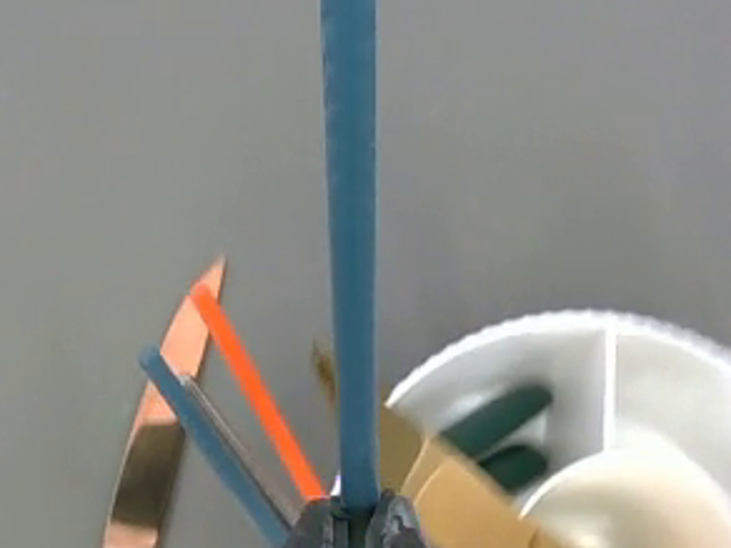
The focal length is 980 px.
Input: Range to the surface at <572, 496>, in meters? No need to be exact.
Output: 0.24 meters.
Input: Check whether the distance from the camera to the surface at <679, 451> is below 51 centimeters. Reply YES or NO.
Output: YES
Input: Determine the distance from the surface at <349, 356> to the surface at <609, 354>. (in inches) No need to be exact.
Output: Best guess: 7 inches.
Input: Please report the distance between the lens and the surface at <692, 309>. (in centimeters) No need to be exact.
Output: 38 centimeters or so.
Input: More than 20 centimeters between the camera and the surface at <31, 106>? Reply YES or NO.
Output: YES
